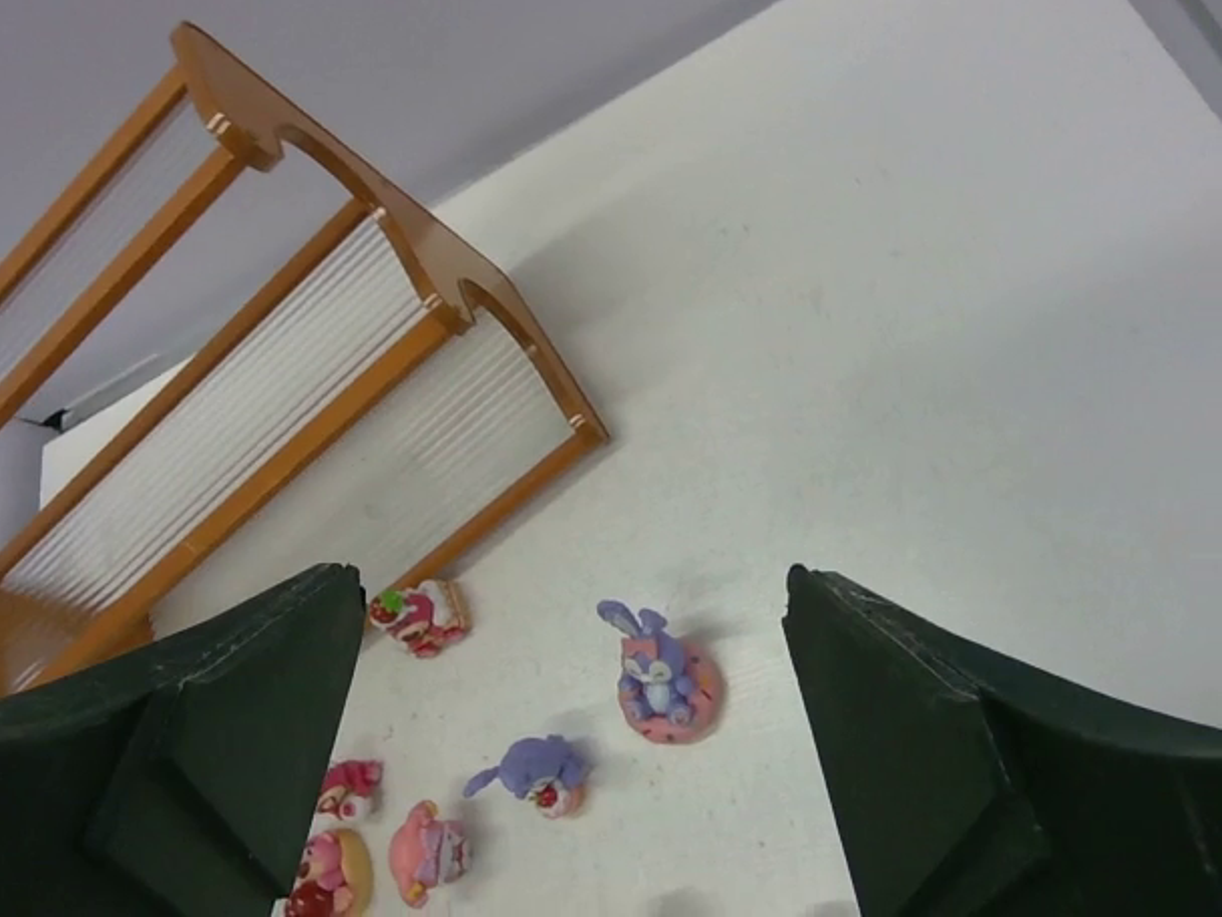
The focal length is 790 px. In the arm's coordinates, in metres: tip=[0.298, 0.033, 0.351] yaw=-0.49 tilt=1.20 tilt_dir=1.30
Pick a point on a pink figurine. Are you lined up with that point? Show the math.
Pink figurine: pixel (429, 855)
Going straight down, the gripper lands at: (863, 614)
Offset right in the image ≈ -0.257 m
Offset up in the image ≈ -0.143 m
Image right, in the arm's axes = (cos(yaw), sin(yaw)) = (cos(-0.49), sin(-0.49)) = (0.882, -0.471)
Image up, in the arm's axes = (-sin(yaw), cos(yaw)) = (0.471, 0.882)
Move = offset right · image right + offset up · image up = -0.257 · (0.882, -0.471) + (-0.143) · (0.471, 0.882) = (-0.294, -0.005) m
New position = tip + move = (0.298, 0.033) + (-0.294, -0.005) = (0.004, 0.028) m
Length of the move = √((-0.294)² + (-0.005)²) = 0.294 m
Lined up (within 0.02 m)? 0.294 ≥ 0.02, so no
